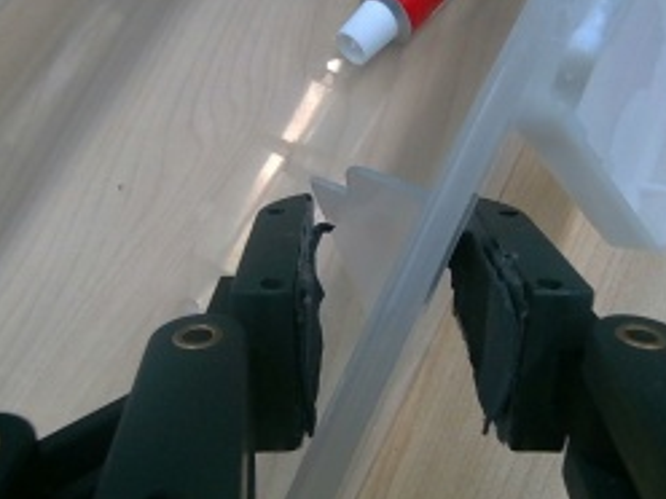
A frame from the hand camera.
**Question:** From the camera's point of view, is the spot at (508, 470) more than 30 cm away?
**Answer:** no

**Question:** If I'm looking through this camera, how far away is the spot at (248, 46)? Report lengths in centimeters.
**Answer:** 21.5 cm

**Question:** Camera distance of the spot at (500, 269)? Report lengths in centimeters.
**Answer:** 8.6 cm

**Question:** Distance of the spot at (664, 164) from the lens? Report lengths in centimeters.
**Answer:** 12.3 cm

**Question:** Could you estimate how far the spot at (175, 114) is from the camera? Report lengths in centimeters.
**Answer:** 20.9 cm

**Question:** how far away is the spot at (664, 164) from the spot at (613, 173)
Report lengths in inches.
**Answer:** 1.1 in

